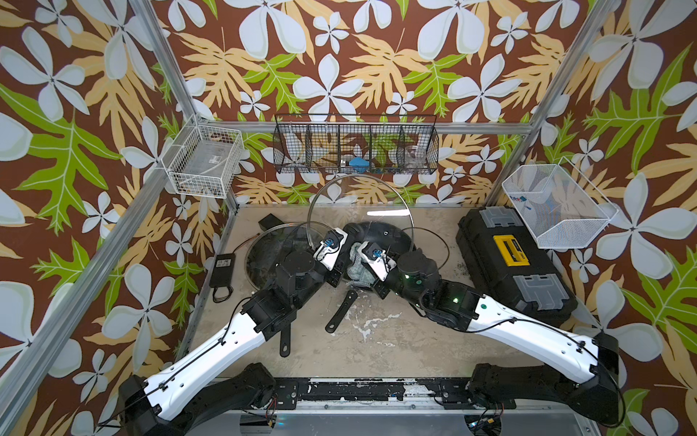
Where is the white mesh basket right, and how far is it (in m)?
(561, 208), 0.835 m
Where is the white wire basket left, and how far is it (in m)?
(205, 161), 0.874 m
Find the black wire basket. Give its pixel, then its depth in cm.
(341, 144), 99.0 cm
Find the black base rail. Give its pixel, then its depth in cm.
(376, 392), 76.7 cm
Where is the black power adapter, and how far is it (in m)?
(222, 276), 0.998 m
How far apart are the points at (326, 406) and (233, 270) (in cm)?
57.8
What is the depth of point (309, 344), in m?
0.85
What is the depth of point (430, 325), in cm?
89.3
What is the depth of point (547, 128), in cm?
90.8
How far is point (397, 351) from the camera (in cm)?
83.9
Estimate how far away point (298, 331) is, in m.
0.88
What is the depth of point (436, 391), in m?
0.77
